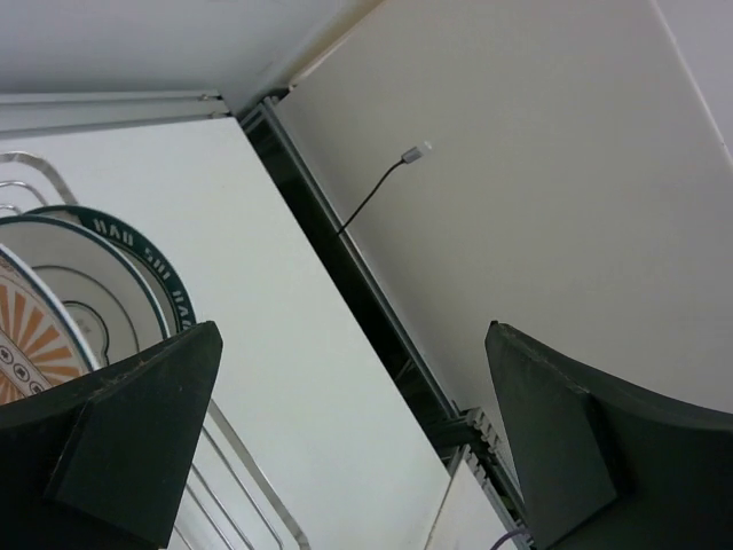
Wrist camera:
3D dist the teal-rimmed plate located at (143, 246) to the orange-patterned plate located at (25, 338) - 6.3 inches.
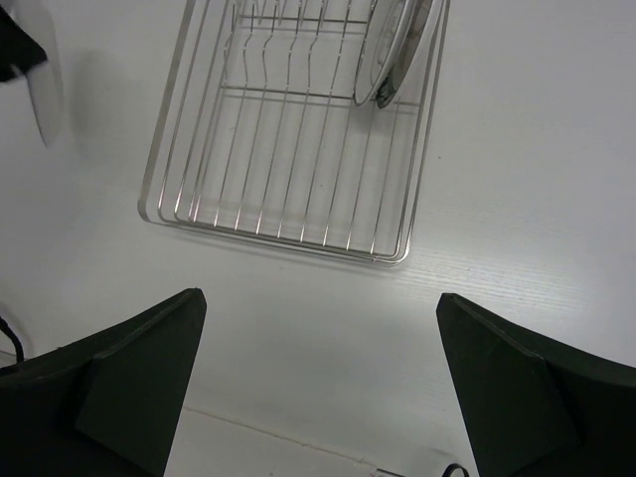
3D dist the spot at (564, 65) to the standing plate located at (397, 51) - 9.8 inches.
